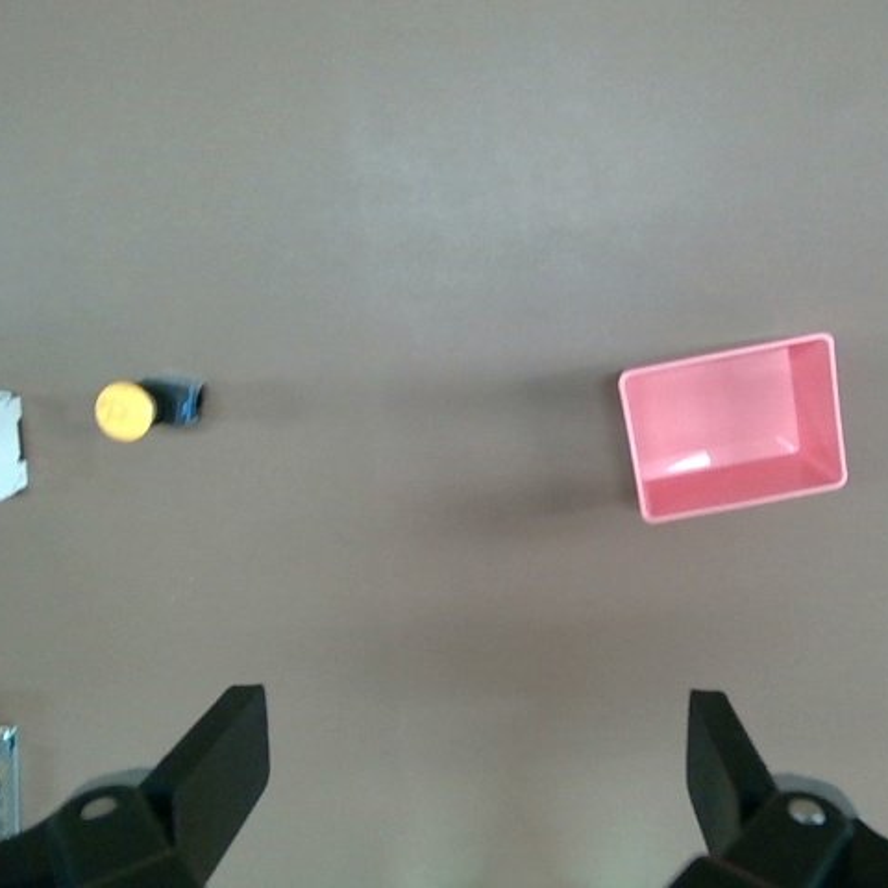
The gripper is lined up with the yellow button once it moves twenty-six centimetres to the left and five centimetres up.
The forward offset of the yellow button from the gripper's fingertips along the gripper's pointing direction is thirty-three centimetres.
